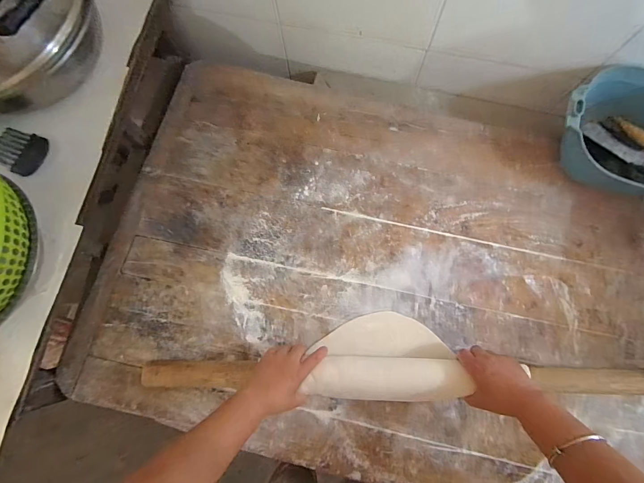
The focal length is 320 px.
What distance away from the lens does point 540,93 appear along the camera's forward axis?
0.735m

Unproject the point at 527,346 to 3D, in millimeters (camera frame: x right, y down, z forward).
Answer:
(392, 201, 617)

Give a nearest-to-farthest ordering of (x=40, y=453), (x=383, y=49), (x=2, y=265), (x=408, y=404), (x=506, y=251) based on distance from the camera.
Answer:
(x=2, y=265) < (x=408, y=404) < (x=506, y=251) < (x=383, y=49) < (x=40, y=453)

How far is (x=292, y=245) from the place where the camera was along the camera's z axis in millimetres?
661

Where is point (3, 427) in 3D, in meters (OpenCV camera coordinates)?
(-0.483, 0.282, 0.489)

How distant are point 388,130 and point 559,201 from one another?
387 millimetres

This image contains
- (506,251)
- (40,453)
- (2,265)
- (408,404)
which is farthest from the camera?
(40,453)

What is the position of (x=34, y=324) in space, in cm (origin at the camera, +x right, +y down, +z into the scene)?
(-45.7, 13.3, 51.3)

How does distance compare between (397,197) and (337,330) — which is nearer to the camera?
(337,330)

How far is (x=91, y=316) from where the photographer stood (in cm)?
63.6

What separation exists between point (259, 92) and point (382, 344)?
0.611m

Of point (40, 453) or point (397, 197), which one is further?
point (40, 453)

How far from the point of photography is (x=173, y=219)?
667 mm

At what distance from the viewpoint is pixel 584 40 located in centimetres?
64.0

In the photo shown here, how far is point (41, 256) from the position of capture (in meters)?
0.538

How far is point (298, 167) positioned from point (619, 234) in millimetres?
678

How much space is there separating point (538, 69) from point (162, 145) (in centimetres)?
84.3

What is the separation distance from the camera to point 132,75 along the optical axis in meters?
0.641

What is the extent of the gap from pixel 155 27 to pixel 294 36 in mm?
296

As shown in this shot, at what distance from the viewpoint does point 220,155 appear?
27.69 inches

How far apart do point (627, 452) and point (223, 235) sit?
85.3cm

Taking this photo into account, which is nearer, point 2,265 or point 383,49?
point 2,265

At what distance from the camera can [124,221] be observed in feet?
2.219
